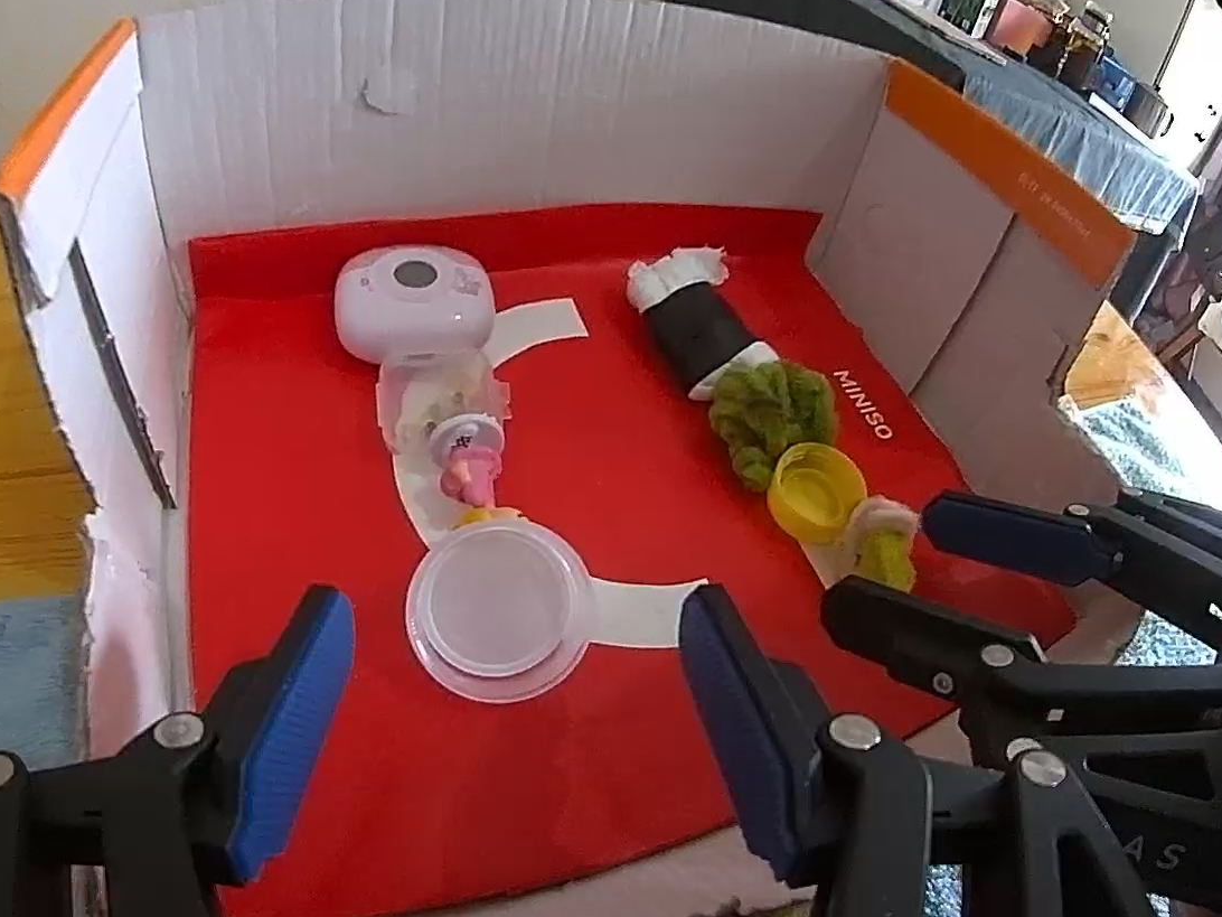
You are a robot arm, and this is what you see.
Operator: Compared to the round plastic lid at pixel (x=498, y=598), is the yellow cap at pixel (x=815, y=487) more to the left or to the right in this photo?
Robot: Right.
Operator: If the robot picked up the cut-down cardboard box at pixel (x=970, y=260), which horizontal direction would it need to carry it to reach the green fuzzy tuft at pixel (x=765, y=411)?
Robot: Left.
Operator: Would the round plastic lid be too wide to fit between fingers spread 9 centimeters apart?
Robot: No.
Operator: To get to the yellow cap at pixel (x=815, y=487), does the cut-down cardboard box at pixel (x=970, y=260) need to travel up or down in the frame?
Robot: Down.
